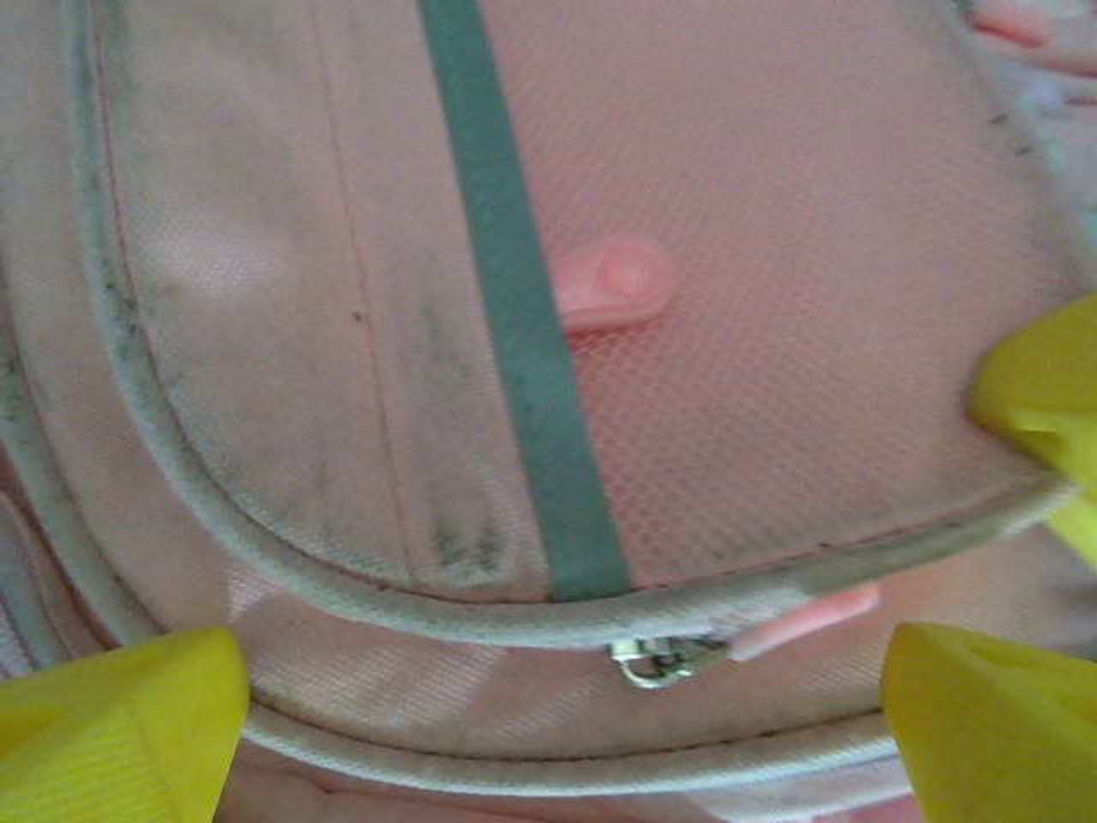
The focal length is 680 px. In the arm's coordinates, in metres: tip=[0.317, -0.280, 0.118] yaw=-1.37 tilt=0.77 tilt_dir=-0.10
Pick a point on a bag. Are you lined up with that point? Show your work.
Bag: pixel (317, 378)
Spot straight below the gripper: (549, 658)
Error right in the image ≈ -0.035 m
Error up in the image ≈ 0.040 m
Image right, in the arm's axes = (cos(yaw), sin(yaw)) = (cos(-1.37), sin(-1.37)) = (0.199, -0.980)
Image up, in the arm's axes = (-sin(yaw), cos(yaw)) = (0.980, 0.199)
Move = error right × image right + error up × image up = -0.035 × (0.199, -0.980) + 0.040 × (0.980, 0.199) = (0.032, 0.042) m
New position = tip + move = (0.317, -0.280) + (0.032, 0.042) = (0.349, -0.238) m
Length of the move = √(0.032² + 0.042²) = 0.053 m
Lined up (within 0.02 m)? 0.053 ≥ 0.02, so no
